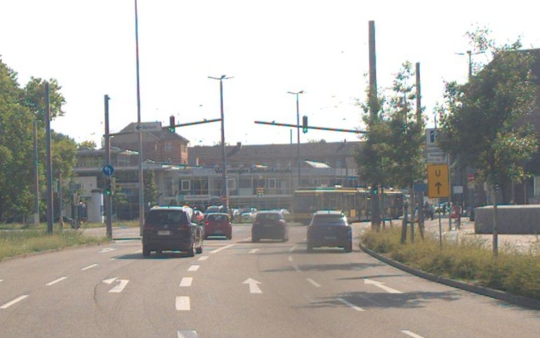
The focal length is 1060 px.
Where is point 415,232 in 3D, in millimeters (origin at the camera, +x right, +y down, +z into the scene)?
(4852, 2033, 35849)

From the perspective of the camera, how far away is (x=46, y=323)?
14926 millimetres

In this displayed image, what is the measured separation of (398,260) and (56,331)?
19.4m

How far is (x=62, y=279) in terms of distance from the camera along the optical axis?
24.8 meters

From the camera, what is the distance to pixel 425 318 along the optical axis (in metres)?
16.2

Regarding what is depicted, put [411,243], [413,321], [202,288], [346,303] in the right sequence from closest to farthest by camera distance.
[413,321], [346,303], [202,288], [411,243]

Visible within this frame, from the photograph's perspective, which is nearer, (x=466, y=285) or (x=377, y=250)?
(x=466, y=285)

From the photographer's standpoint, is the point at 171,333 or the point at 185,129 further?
the point at 185,129

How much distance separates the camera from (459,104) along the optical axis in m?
24.1

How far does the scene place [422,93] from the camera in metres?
35.9

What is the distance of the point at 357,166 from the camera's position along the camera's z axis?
48.2m

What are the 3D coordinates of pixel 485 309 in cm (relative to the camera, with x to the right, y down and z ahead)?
(356, 222, 1779)

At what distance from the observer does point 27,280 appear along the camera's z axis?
24.7 metres

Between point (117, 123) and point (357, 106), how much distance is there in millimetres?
13684

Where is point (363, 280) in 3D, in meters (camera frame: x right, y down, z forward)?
(2.20, 2.52, 25.22)

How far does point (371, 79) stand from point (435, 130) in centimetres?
2553

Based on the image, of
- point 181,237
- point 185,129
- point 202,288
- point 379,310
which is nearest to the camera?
point 379,310

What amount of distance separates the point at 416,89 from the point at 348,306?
18596 mm

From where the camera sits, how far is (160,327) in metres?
14.5

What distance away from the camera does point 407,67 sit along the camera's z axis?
118ft

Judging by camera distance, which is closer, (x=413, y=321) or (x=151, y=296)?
(x=413, y=321)

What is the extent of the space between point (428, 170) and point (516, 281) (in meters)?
10.2

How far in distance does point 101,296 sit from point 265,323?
5544mm
